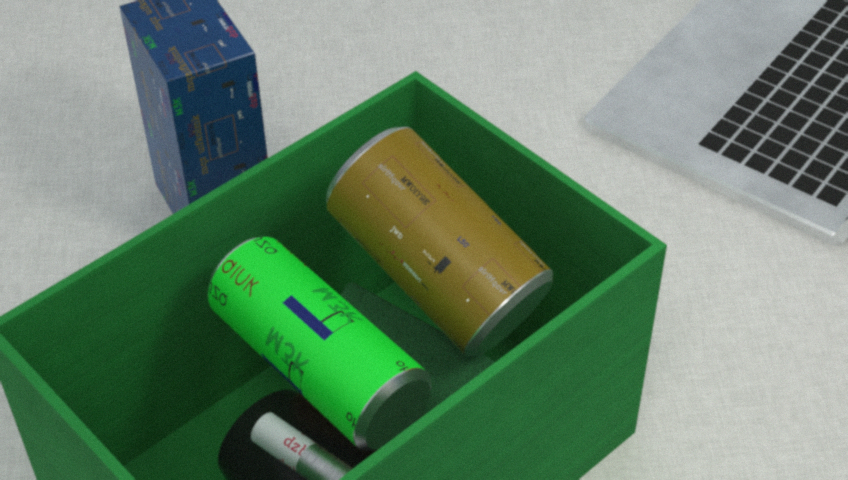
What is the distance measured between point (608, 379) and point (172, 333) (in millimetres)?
254

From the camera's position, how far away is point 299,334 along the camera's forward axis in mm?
732

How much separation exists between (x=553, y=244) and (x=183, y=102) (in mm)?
249

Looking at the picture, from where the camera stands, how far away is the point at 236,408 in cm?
88.3

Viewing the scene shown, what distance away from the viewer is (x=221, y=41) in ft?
2.902

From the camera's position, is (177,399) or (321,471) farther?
(177,399)

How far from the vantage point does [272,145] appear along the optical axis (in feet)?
3.469

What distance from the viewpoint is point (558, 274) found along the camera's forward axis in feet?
2.740

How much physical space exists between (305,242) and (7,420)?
22.2 centimetres

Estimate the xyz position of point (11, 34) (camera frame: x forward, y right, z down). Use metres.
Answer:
(1.154, -0.341, -0.170)

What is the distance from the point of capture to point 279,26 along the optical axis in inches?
45.60

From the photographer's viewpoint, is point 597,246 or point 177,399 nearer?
point 597,246

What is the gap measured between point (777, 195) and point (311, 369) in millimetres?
426

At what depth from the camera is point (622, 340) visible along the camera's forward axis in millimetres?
777

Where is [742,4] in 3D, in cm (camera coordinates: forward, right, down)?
(115.4, 26.3, -19.4)

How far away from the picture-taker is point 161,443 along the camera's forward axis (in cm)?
86.5

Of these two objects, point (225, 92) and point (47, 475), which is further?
point (225, 92)
